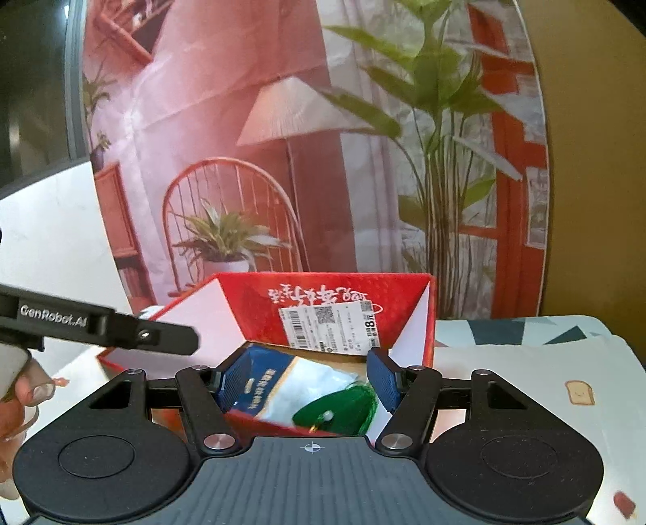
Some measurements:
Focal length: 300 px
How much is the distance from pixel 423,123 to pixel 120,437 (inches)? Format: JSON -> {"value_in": 22.4}
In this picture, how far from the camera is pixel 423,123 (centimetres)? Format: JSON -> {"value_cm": 45.8}
